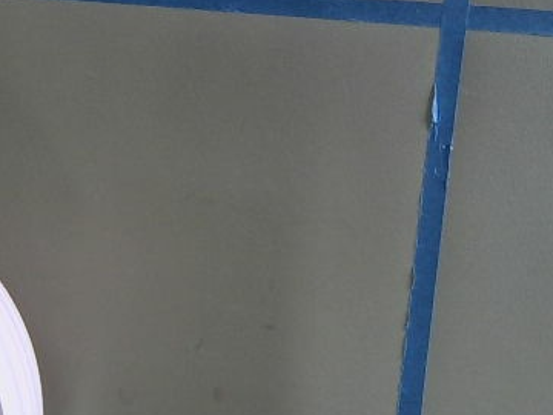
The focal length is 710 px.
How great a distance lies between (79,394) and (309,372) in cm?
10.5

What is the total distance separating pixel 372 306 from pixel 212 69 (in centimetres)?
12.3

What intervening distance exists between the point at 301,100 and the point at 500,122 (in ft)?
0.27

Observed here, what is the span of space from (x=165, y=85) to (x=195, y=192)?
49 millimetres

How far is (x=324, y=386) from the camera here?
314mm

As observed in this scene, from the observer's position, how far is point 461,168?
302 millimetres

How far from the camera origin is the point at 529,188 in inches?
11.82

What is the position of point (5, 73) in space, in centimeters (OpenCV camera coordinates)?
(-12.2, -6.1, 31.3)

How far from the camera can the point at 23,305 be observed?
322mm

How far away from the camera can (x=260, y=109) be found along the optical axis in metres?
0.31

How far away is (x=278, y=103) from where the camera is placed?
1.000 ft

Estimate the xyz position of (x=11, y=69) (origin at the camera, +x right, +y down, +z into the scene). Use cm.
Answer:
(-11.9, -6.2, 31.2)

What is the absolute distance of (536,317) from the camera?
0.30 meters

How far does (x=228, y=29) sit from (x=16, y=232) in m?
0.13

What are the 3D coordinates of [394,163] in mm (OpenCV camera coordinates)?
(50, -19, 303)

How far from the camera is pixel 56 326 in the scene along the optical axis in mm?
321

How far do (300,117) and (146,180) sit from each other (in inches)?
2.88

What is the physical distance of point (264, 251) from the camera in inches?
12.25
